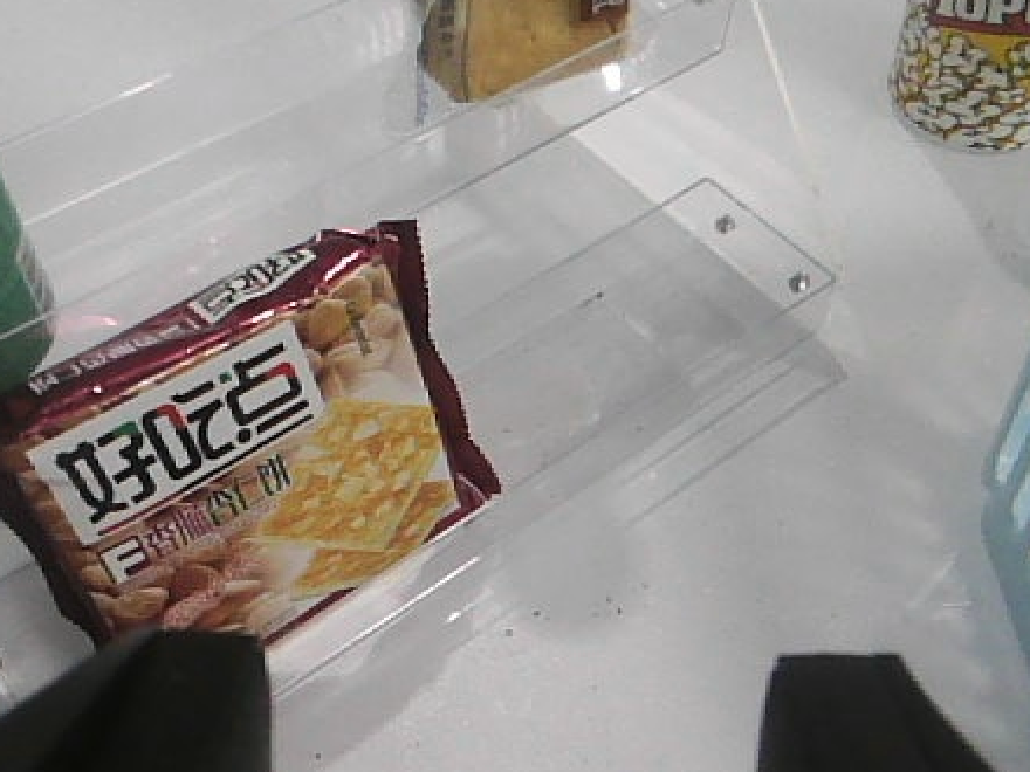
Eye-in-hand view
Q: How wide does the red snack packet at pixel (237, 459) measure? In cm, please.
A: 13.8cm
